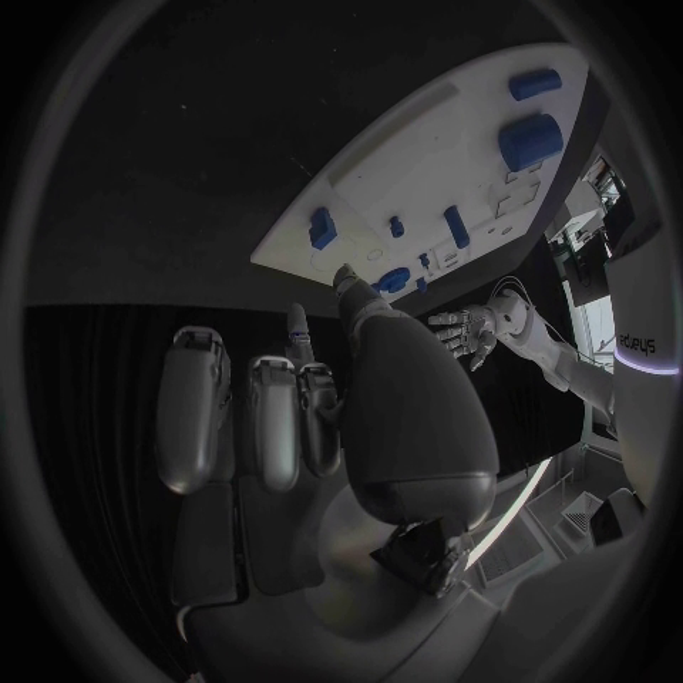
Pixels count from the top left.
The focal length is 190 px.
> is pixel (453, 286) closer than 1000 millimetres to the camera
yes
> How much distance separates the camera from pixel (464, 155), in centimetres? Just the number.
11.2
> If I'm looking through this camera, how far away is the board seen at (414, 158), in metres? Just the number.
0.114
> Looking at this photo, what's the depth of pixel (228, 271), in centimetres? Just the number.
20.2
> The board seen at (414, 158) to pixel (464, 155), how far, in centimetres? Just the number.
5.1
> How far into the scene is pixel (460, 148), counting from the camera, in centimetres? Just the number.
10.6
